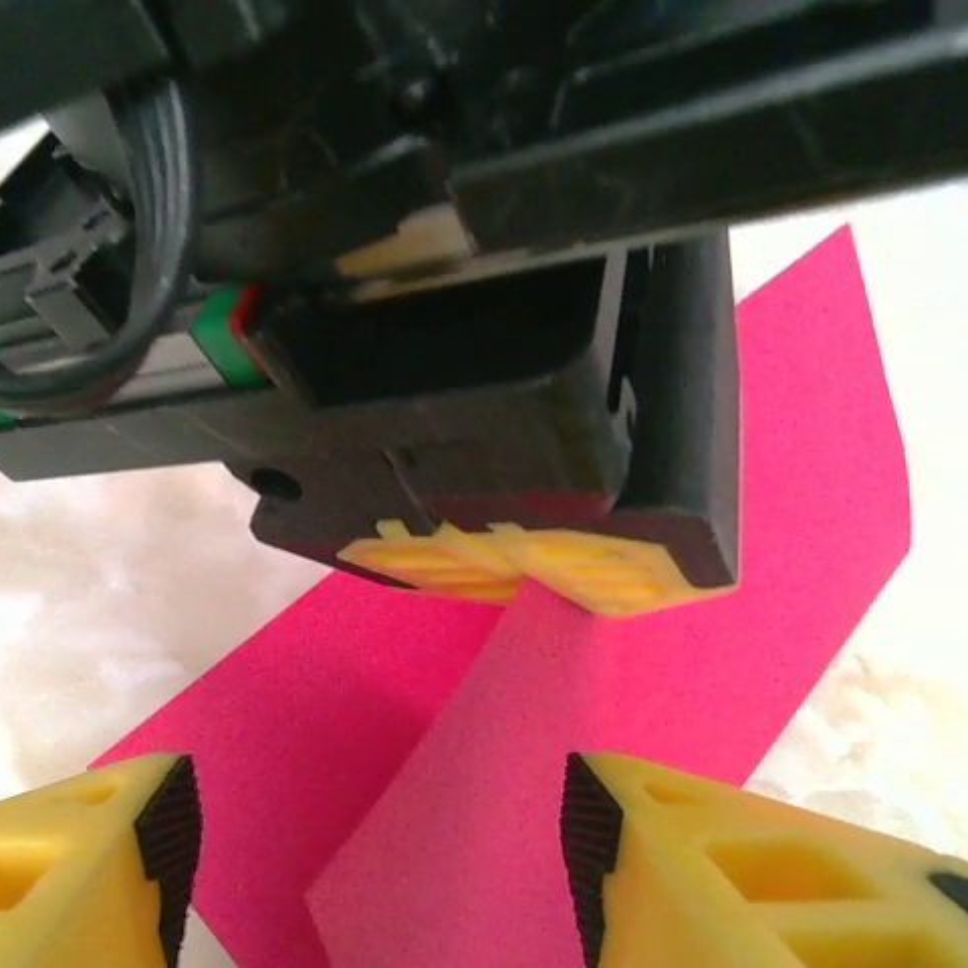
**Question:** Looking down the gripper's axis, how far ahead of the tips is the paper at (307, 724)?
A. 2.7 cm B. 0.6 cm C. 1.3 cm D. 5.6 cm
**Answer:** D

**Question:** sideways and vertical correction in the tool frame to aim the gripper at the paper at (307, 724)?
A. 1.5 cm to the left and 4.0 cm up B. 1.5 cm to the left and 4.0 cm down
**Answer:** B

